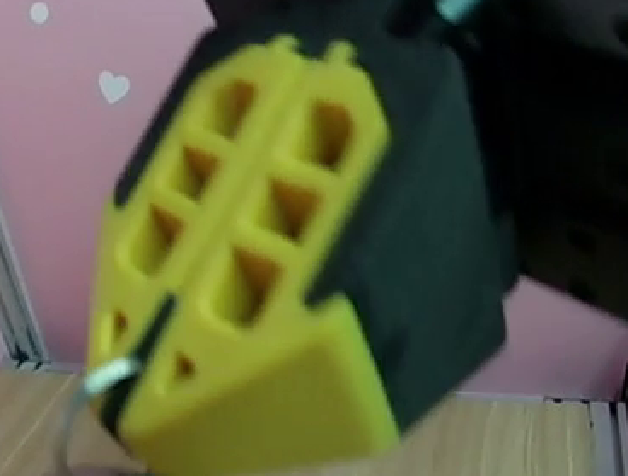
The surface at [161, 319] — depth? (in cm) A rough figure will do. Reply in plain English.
The surface at [161, 319] has a depth from the camera of 10 cm.
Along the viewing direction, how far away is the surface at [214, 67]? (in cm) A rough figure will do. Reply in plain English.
The surface at [214, 67] has a depth from the camera of 12 cm.
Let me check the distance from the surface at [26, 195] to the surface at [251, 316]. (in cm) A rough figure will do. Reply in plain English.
The distance separating the surface at [26, 195] and the surface at [251, 316] is roughly 78 cm.
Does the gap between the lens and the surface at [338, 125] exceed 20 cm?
Nope
